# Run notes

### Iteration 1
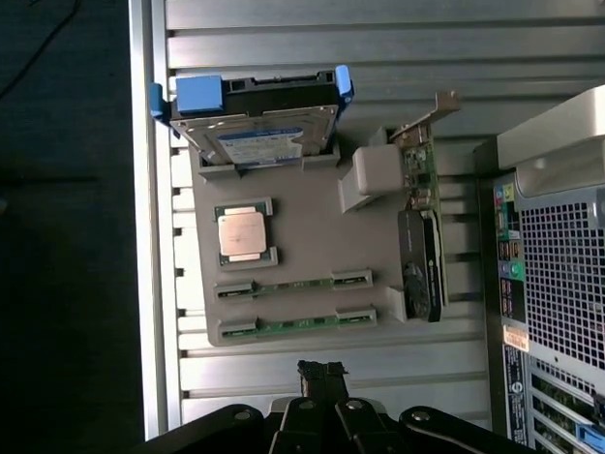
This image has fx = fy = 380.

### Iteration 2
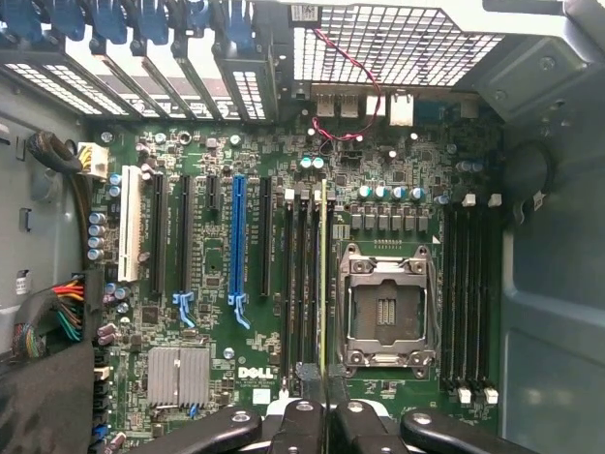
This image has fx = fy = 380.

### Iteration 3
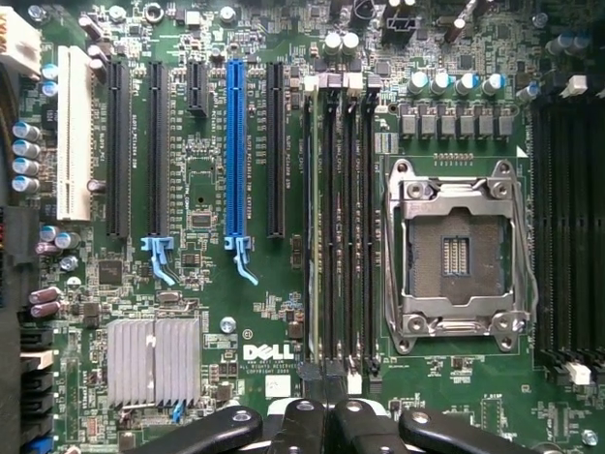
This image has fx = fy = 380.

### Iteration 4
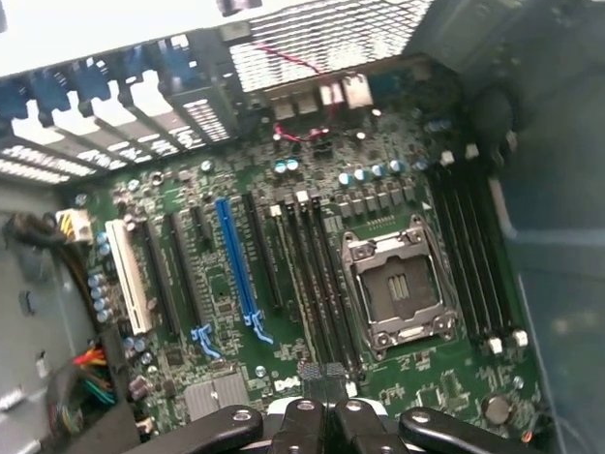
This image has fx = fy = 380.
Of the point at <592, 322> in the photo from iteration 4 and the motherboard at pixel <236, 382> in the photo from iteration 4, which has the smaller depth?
point at <592, 322> in the photo from iteration 4
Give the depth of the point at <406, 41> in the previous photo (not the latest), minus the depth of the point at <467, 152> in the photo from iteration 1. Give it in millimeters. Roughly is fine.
-178
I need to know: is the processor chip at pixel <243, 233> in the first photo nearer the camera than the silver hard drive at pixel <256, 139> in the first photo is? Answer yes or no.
no
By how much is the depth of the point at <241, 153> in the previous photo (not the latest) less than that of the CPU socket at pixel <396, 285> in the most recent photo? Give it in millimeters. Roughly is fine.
103
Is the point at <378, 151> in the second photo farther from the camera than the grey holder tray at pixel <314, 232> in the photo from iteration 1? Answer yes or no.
no
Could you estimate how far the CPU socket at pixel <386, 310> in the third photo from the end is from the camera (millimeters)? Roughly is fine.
294
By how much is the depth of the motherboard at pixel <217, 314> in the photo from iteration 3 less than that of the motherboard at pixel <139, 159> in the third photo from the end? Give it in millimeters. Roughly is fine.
94
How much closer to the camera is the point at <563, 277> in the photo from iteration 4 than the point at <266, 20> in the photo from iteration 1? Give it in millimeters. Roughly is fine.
141
